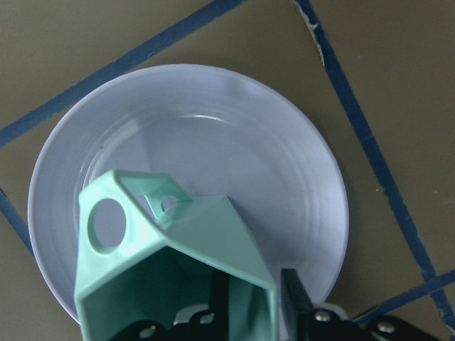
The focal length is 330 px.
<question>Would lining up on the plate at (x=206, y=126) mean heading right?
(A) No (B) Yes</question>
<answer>A</answer>
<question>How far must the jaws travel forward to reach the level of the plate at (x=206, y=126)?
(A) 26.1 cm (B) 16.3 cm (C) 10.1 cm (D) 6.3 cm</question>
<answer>D</answer>
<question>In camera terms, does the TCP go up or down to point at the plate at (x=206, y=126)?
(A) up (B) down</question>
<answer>A</answer>
